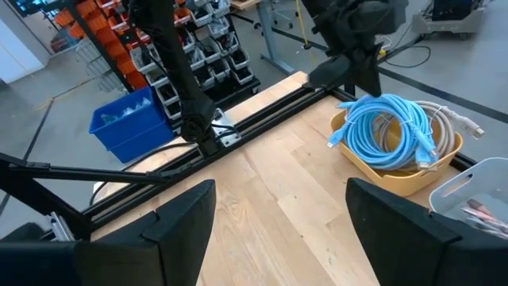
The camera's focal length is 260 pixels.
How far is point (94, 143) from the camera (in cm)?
268.5
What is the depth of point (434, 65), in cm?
197.9
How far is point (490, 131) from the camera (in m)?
1.423
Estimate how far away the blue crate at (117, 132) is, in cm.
202.6
